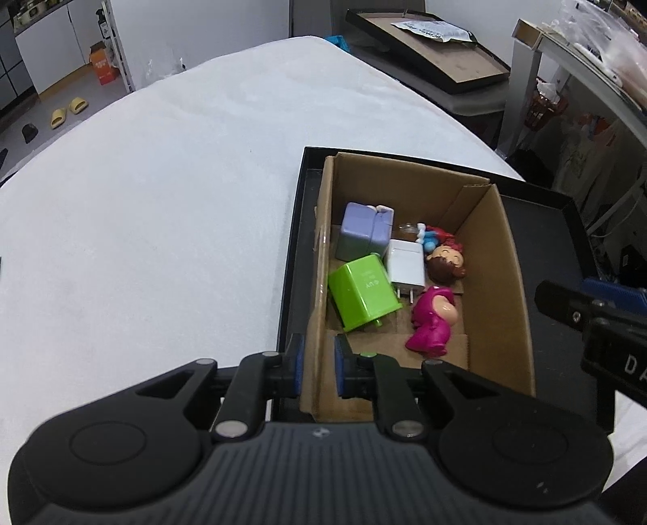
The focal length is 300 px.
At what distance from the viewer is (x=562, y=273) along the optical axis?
29.9 cm

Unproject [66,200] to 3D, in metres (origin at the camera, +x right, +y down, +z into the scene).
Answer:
(-0.374, -0.102, 0.315)

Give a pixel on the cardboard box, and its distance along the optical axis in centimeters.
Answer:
[509,282], 19.6 centimeters

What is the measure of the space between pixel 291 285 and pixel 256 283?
0.034 m

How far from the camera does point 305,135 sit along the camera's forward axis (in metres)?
0.375

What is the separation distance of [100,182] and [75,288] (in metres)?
0.167

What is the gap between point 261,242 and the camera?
29.5 cm

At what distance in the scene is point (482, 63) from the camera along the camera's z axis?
61.0 cm

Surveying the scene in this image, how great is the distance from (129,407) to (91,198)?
393 mm

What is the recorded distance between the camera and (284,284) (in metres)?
0.256

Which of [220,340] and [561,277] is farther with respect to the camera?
[561,277]

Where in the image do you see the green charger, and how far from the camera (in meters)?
[364,292], 0.218 meters

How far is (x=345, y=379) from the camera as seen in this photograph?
9.6cm

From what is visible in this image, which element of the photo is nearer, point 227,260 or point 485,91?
point 227,260

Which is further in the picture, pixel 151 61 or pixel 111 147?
pixel 151 61

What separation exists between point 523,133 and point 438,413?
78.2 centimetres

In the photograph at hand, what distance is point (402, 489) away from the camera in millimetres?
41

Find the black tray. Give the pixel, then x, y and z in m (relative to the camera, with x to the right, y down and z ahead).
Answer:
[566,225], at (0.368, -0.065, 0.334)

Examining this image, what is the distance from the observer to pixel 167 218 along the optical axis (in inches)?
11.97

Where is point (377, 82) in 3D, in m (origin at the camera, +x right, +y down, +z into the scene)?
(0.101, -0.332, 0.453)
